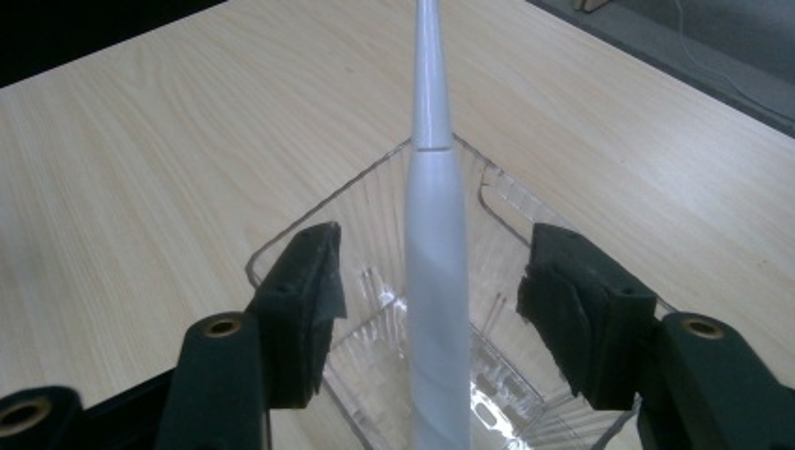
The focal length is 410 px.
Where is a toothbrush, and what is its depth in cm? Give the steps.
Position in the image: (437, 270)
Edges: (406, 226), (464, 224)
Apparent size = sqrt((464 - 406)^2 + (226 - 224)^2) = 58 px
Physical size ≈ 2.1 cm
Depth = focal length * physical size / apparent size = 410 * 2.1 / 58 = 14.8 cm
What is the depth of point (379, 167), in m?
0.15
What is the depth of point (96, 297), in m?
0.25
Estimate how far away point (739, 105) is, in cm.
120.9
